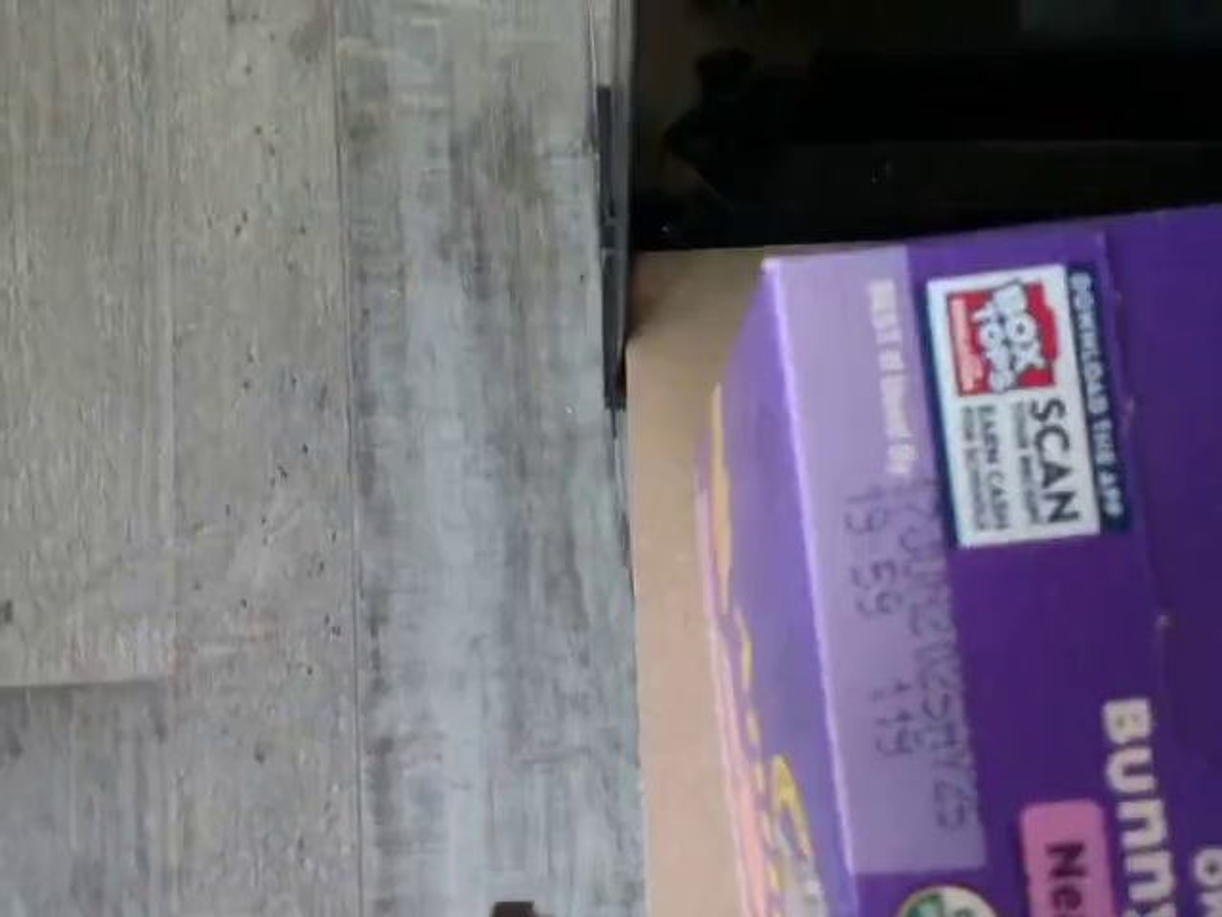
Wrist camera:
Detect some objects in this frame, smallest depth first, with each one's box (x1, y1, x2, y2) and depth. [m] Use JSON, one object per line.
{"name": "purple snack box", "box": [697, 206, 1222, 917], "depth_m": 0.105}
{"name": "brown cardboard box", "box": [626, 250, 766, 917], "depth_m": 0.314}

